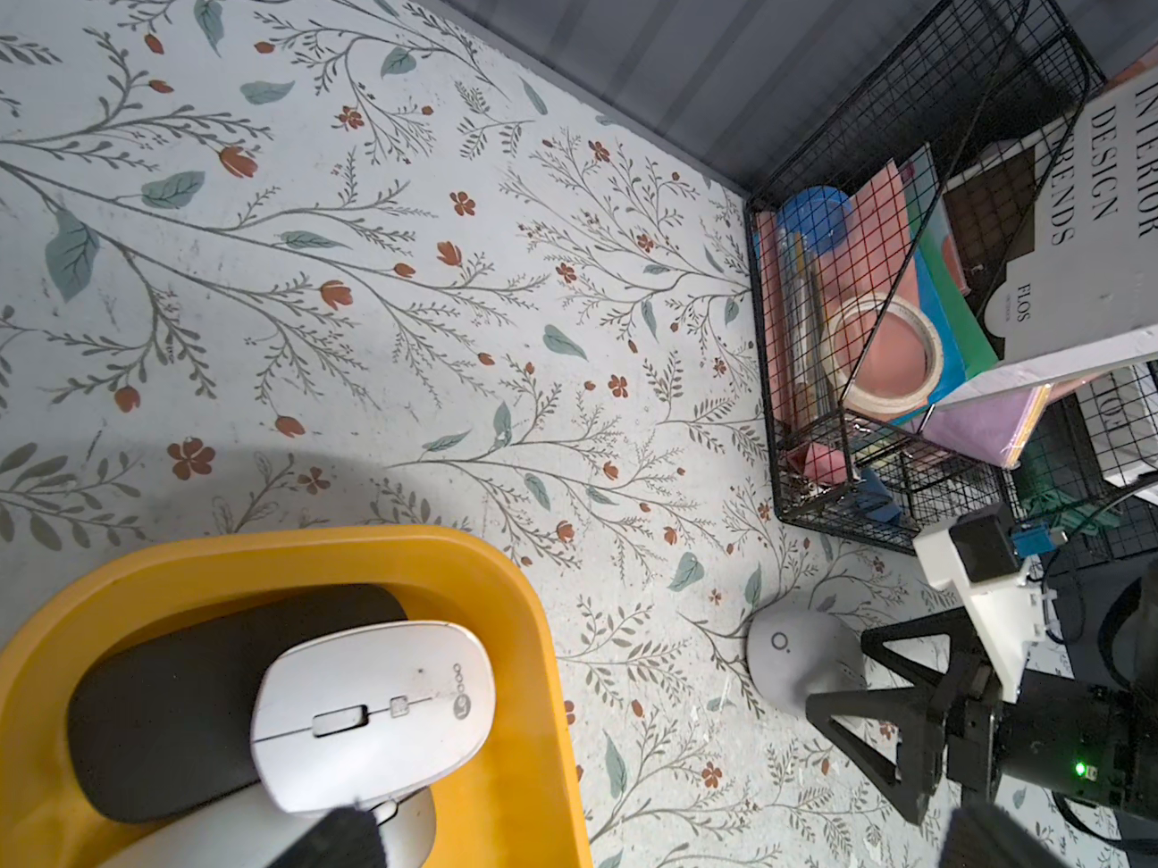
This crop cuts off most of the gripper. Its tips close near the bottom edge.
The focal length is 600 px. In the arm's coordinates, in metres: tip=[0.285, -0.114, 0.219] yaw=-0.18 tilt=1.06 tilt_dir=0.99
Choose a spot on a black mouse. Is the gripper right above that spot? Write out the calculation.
Black mouse: at (170, 701)
Spot straight below the gripper: (371, 823)
Gap right in the image ≈ -0.077 m
Gap up in the image ≈ 0.036 m
Image right, in the arm's axes = (cos(yaw), sin(yaw)) = (cos(-0.18), sin(-0.18)) = (0.984, -0.179)
Image up, in the arm's axes = (-sin(yaw), cos(yaw)) = (0.179, 0.984)
Move = gap right * image right + gap up * image up = -0.077 * (0.984, -0.179) + 0.036 * (0.179, 0.984) = (-0.069, 0.049) m
Target = tip + move = (0.285, -0.114) + (-0.069, 0.049) = (0.216, -0.065) m
Length of the move = sqrt((-0.069)^2 + 0.049^2) = 0.085 m
Lined up (within 0.02 m)? 0.085 >= 0.02, so no
